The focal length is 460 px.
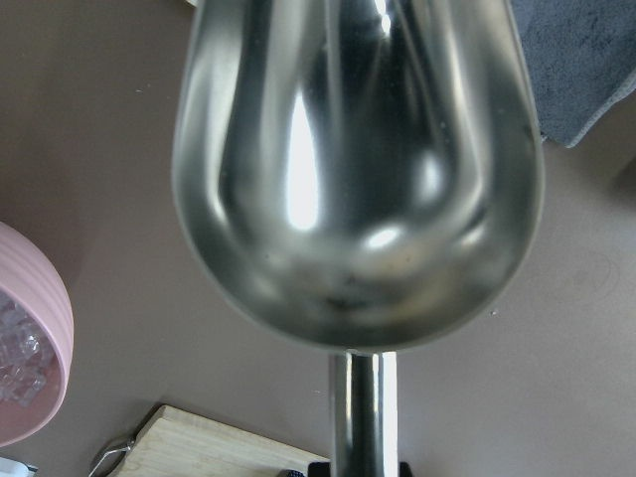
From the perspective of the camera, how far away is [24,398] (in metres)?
0.347

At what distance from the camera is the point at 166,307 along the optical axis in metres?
0.404

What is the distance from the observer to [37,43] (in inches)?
11.10

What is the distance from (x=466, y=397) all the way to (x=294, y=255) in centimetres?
47.9

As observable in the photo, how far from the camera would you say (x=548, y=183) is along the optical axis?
14.60 inches

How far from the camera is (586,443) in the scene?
589 millimetres

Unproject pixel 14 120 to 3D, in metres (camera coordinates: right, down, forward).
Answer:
(-0.203, -0.078, 0.306)

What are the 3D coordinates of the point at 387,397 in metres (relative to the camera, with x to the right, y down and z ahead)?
(0.013, 0.031, 0.088)

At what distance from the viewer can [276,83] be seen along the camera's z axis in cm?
11.1

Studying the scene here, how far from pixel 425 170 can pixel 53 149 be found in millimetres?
300

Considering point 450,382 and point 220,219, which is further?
point 450,382

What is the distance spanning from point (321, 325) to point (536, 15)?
0.932 ft

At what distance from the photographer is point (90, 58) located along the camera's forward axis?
0.949 ft

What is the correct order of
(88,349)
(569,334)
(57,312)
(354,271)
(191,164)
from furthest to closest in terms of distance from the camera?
(569,334), (88,349), (57,312), (191,164), (354,271)

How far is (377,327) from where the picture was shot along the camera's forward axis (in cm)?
9.7

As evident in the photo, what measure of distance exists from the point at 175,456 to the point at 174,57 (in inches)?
16.15

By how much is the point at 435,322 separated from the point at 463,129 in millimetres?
51

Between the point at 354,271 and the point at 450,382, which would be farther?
the point at 450,382

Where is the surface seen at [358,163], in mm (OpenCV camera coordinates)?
(9, -17, 103)

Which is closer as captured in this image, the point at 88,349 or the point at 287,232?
the point at 287,232

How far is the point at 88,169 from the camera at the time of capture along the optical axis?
329 mm

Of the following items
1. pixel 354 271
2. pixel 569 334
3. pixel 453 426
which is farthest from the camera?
pixel 453 426
